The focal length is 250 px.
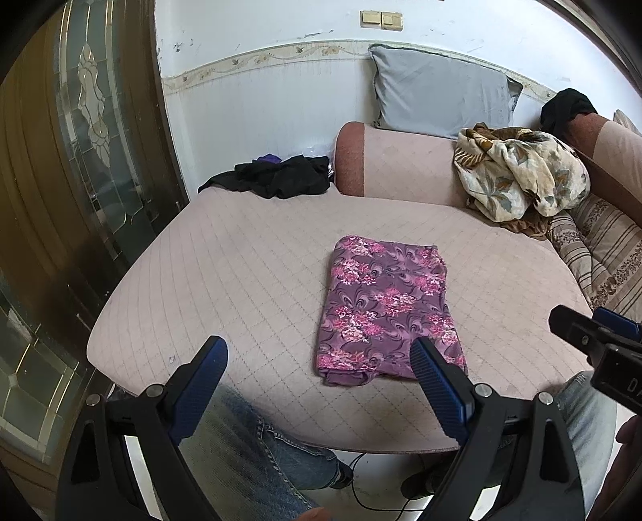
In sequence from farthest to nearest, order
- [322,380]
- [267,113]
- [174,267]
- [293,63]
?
[267,113] → [293,63] → [174,267] → [322,380]

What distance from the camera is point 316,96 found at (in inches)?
32.95

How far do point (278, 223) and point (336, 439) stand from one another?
1.826ft

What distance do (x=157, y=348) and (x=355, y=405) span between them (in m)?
0.378

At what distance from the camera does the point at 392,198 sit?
0.796m

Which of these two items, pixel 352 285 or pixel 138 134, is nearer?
pixel 352 285

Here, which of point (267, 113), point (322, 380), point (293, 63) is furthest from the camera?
point (267, 113)

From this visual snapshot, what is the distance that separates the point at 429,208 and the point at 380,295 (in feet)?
1.537

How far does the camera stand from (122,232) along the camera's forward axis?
836 millimetres

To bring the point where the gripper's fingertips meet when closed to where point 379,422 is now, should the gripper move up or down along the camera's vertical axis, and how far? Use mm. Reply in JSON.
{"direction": "down", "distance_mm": 186}

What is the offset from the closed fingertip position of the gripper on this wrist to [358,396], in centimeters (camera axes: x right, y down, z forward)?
(5.9, 15.6, 20.0)

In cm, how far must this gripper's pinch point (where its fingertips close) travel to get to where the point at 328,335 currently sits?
25.8

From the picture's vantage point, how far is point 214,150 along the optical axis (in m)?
1.048

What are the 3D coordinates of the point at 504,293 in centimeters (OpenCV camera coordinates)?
(43.0, 5.7, 45.2)

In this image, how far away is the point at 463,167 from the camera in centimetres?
67.1

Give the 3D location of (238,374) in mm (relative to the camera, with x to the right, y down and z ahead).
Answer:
(-130, 173, 361)

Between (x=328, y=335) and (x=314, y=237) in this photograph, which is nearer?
(x=328, y=335)

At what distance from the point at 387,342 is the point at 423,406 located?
0.120 metres

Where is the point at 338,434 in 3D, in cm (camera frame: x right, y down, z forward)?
(2.7, 23.2, 29.0)

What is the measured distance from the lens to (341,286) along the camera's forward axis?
17.33 inches

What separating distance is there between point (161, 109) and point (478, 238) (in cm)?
141.0

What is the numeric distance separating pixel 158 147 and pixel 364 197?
99.9 cm

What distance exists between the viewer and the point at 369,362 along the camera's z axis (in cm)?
33.2

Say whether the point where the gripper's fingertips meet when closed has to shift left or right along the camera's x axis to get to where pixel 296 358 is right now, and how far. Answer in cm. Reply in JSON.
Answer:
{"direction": "left", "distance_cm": 3.7}

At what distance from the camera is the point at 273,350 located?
39.5cm

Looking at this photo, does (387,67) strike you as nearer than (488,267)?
No

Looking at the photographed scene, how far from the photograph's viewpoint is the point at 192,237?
65.5cm
